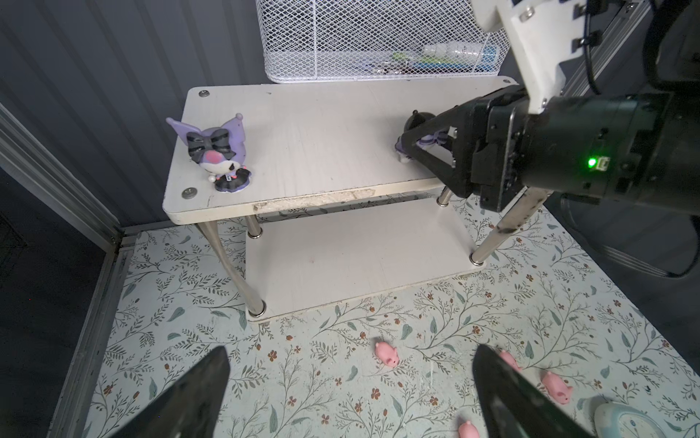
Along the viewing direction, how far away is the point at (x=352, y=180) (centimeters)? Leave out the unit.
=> 24.5
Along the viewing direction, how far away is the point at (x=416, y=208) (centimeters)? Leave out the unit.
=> 61.1
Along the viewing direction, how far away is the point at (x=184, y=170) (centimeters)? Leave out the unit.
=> 23.1
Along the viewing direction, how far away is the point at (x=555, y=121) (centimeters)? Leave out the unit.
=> 15.0
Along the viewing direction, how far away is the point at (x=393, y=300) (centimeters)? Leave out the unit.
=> 53.7
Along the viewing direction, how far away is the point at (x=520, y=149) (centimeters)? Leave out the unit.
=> 16.3
